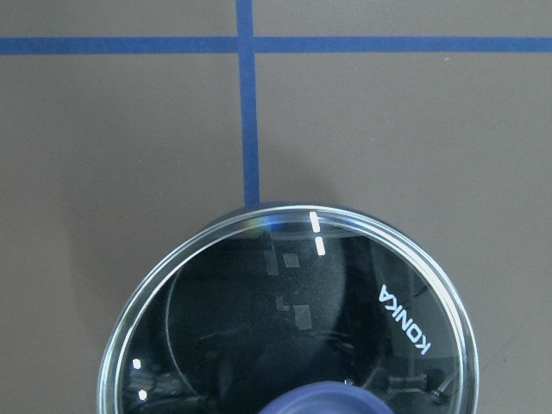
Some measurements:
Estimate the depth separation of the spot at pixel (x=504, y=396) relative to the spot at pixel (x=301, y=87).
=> roughly 1.5 inches
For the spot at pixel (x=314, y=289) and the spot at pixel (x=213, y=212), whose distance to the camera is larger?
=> the spot at pixel (x=213, y=212)
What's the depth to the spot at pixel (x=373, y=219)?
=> roughly 8.0 inches
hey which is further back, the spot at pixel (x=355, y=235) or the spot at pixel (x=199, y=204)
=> the spot at pixel (x=199, y=204)
